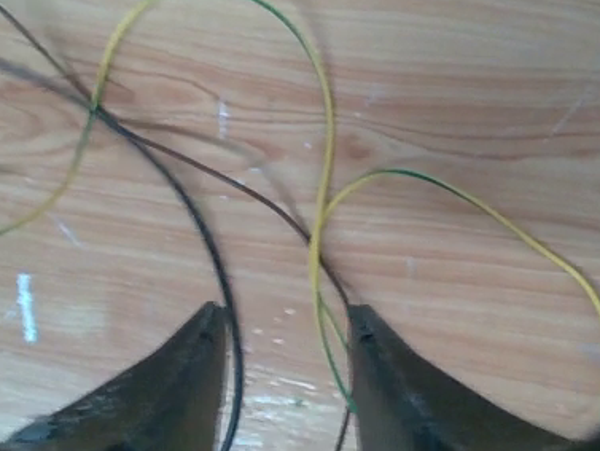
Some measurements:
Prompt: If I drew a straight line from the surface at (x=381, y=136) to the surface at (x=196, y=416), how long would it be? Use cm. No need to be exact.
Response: About 13 centimeters apart.

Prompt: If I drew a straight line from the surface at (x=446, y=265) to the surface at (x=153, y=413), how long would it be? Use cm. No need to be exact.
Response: About 14 centimeters apart.

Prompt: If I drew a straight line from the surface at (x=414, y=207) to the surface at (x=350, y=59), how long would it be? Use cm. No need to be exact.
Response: About 5 centimeters apart.

